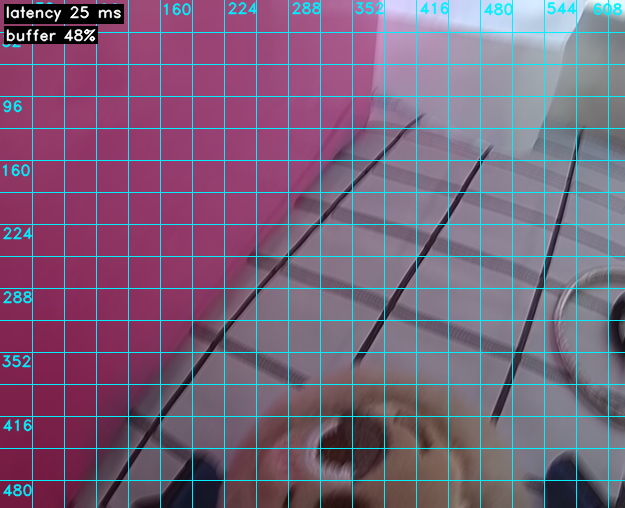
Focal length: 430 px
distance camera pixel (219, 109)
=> Maybe 12.3 cm.
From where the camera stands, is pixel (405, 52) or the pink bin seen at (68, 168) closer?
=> the pink bin seen at (68, 168)
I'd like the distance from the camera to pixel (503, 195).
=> 18.9 cm or so.
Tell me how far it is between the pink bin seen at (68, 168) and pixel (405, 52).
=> Best guess: 19.9 cm.
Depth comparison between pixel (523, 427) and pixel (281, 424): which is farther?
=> Pixel (523, 427), it's more distant.
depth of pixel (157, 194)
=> Pixel (157, 194) sits about 11.3 cm away.
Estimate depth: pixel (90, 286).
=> That's 10.0 cm.
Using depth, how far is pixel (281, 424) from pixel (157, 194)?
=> The distance is about 7.0 cm.
